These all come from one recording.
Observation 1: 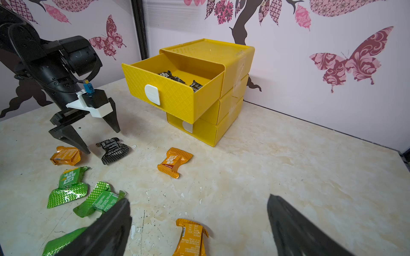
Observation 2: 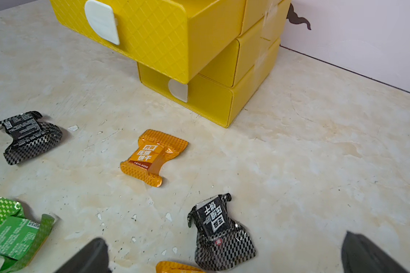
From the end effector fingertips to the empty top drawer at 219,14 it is 18.6cm.
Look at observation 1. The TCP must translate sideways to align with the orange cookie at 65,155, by 33.8cm to the left.
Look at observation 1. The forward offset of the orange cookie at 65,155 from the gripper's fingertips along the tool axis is 22.1cm.
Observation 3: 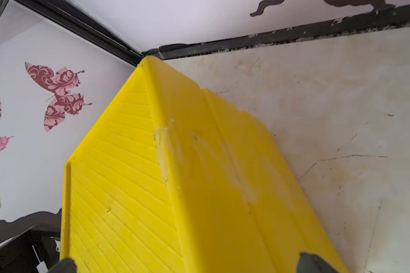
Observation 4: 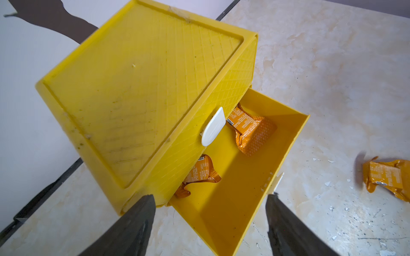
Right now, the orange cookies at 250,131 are 16.0cm from the gripper tips.
